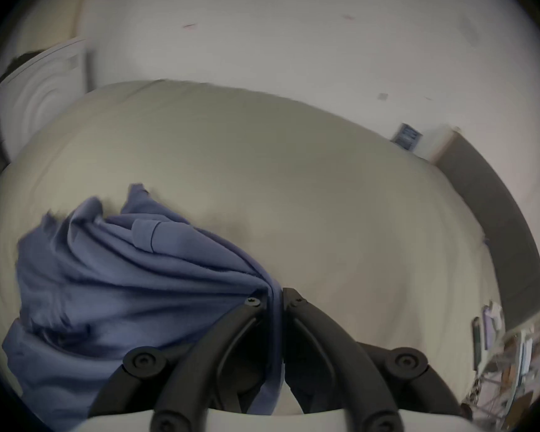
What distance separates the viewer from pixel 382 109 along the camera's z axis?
0.675 m

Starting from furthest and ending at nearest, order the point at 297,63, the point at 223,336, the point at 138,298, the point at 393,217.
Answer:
the point at 297,63 → the point at 393,217 → the point at 138,298 → the point at 223,336

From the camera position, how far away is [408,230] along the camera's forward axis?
30.3 centimetres

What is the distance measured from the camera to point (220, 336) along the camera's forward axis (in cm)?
6.2

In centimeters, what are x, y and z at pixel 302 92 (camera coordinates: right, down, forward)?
(14.1, -56.1, 66.7)

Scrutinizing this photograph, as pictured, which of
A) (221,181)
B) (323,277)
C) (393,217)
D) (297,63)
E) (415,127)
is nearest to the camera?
(323,277)

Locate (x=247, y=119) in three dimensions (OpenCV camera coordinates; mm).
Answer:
(-57, -241, 397)

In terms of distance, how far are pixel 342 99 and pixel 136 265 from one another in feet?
3.058

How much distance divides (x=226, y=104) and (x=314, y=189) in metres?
0.377

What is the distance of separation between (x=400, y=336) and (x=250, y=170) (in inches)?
13.69

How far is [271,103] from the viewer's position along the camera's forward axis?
53.9cm

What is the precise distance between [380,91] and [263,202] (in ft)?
2.857

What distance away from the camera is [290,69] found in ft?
1.929

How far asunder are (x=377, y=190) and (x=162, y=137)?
0.464m

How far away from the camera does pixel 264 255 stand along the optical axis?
7.79 inches

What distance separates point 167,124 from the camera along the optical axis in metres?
0.310

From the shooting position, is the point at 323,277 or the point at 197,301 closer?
the point at 197,301

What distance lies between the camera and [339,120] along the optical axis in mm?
658

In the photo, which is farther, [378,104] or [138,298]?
[378,104]

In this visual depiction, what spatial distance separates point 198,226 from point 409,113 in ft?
3.627

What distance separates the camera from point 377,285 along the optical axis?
21.1 centimetres

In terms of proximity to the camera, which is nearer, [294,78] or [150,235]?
[150,235]

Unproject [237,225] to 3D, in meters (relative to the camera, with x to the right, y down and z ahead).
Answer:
(-0.040, 0.012, 0.212)
